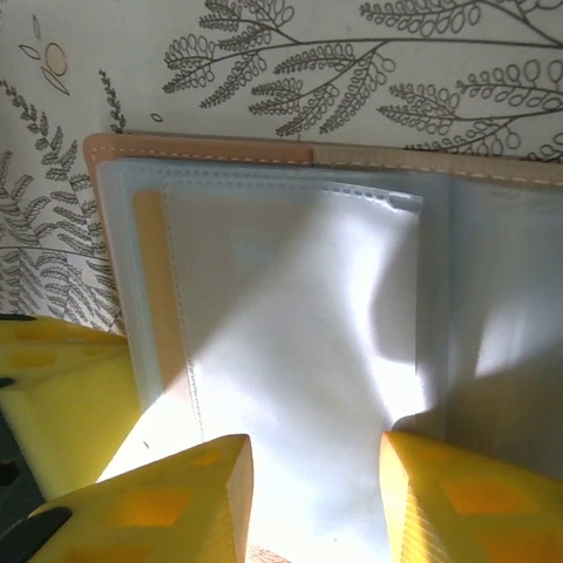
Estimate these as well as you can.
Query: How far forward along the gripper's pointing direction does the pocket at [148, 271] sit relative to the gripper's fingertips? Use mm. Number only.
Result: 30
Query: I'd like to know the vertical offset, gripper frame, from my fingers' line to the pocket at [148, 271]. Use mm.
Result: 28 up
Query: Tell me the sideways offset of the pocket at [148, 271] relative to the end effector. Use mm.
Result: 40 left
